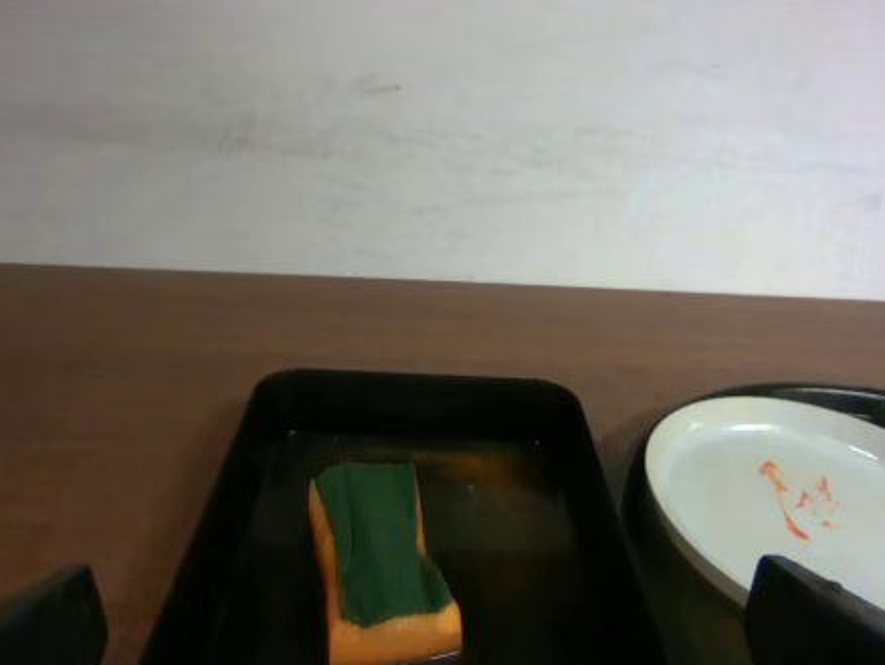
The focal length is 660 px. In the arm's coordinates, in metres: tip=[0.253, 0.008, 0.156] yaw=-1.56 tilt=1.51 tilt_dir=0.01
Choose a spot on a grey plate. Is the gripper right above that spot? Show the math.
Grey plate: at (843, 514)
Where the gripper would land: below the picture
Offset right in the picture ≈ 0.242 m
Offset up in the picture ≈ 0.211 m
Picture right, in the arm's axes = (cos(yaw), sin(yaw)) = (cos(-1.56), sin(-1.56)) = (0.011, -1.000)
Picture up, in the arm's axes = (-sin(yaw), cos(yaw)) = (1.000, 0.011)
Move = offset right × picture right + offset up × picture up = 0.242 × (0.011, -1.000) + 0.211 × (1.000, 0.011) = (0.214, -0.240) m
New position = tip + move = (0.253, 0.008) + (0.214, -0.240) = (0.467, -0.232) m
Length of the move = √(0.214² + (-0.240)²) = 0.322 m
Lined up (within 0.02 m)? 0.322 ≥ 0.02, so no
